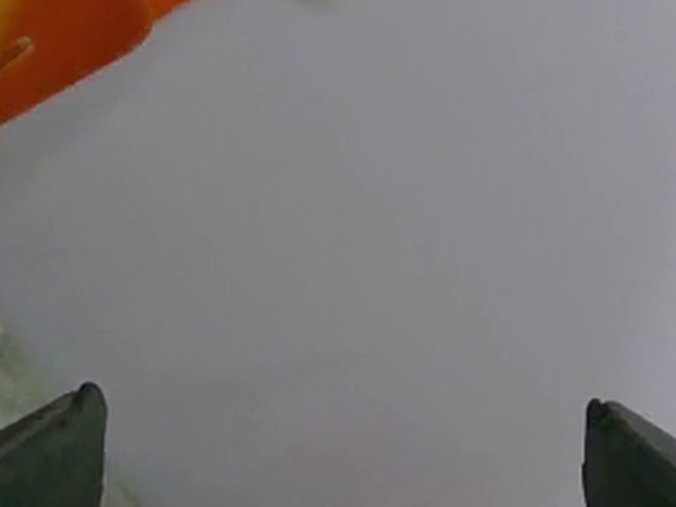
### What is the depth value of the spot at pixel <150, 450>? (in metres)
0.821

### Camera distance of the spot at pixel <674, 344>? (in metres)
0.717

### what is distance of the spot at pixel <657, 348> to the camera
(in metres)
0.720

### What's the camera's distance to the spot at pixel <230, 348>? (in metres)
0.791

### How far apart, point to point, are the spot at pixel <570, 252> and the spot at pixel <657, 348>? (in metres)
0.102

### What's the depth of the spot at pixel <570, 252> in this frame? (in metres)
0.721

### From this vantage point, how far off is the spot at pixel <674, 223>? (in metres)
0.702

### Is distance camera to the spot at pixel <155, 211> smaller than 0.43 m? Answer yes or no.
No.

